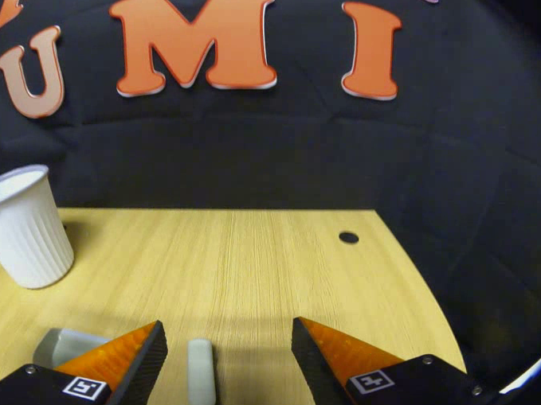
The distance separating the table at (x=227, y=270) and the white ribbed garbage bin at (x=19, y=238) is roughly 37.5 centimeters.
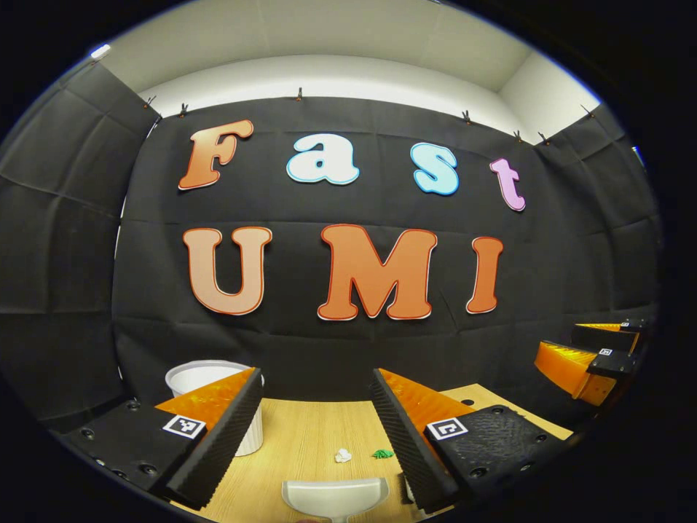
The distance separating the surface at (x=414, y=210) and the wood-grain desk at (x=301, y=437) is roughly 82.2 centimeters.
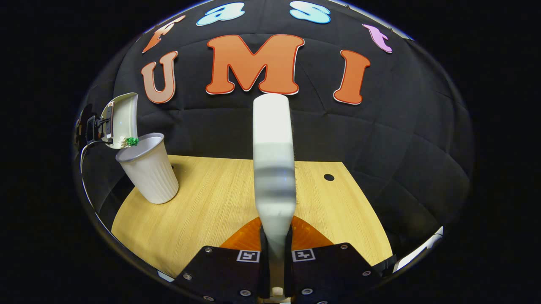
The distance separating the small white broom at (x=272, y=160) and the surface at (x=255, y=236) is roughly 7.6 centimeters.
